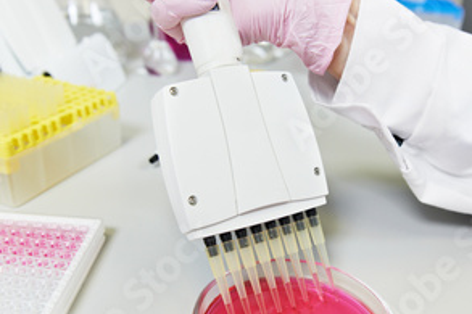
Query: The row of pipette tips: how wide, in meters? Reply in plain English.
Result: To fit around the row of pipette tips, the fingers should spread 0.057 m.
